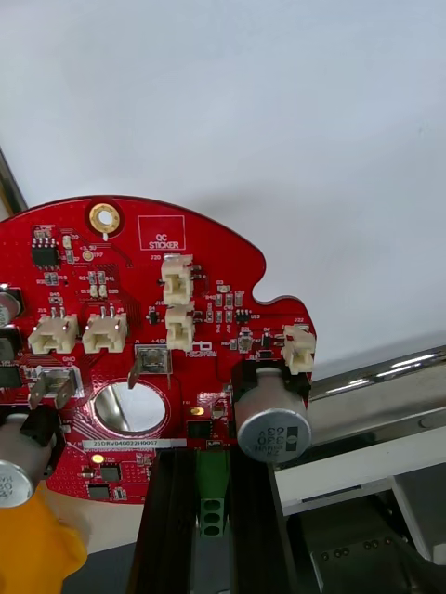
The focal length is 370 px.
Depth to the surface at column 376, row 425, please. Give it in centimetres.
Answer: About 18 cm.
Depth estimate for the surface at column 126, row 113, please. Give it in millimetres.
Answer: About 136 mm.
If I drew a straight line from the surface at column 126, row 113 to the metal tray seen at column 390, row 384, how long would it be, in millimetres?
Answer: About 175 mm.
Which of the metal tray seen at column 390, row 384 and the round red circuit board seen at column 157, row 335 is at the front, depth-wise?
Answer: The round red circuit board.
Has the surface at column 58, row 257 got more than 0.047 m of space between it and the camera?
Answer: Yes.
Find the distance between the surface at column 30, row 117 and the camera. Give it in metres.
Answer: About 0.13 m.
